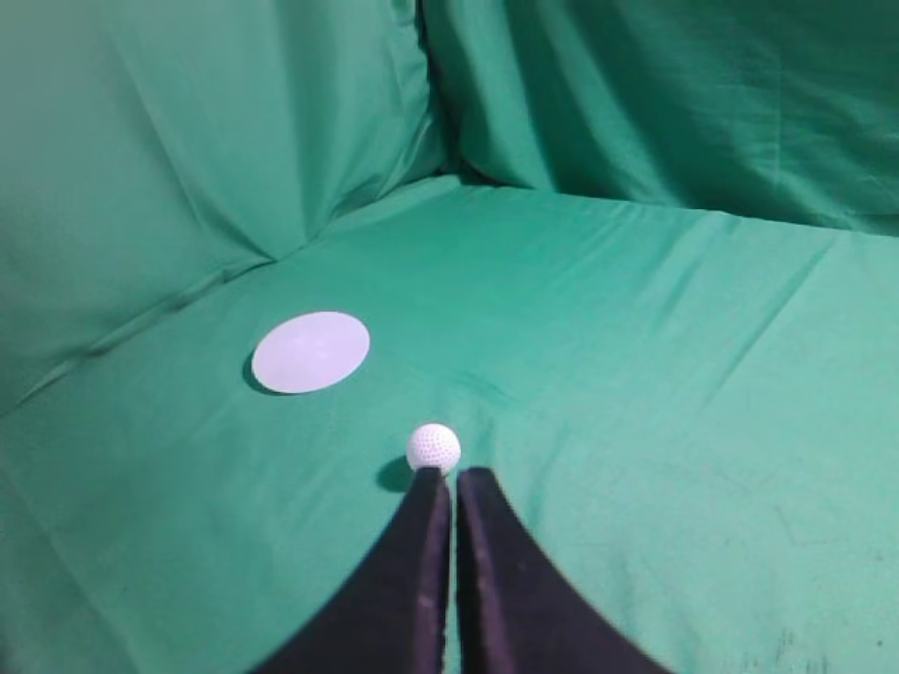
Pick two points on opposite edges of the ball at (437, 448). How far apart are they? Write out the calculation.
True size ≈ 3.7 cm
Endpoints: (408, 443), (459, 452)
Size in pixels = √((459 − 408)² + (452 − 443)²) = 52 px
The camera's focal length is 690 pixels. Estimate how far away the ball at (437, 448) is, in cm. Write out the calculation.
Distance = focal length × true size ÷ size in pixels = 690 × 3.7 ÷ 52 = 49.1 cm
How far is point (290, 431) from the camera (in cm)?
59.1
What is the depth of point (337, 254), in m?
0.89
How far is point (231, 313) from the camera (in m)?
0.81
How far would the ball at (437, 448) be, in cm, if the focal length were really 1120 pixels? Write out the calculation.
Distance = focal length × true size ÷ size in pixels = 1120 × 3.7 ÷ 52 = 79.7 cm
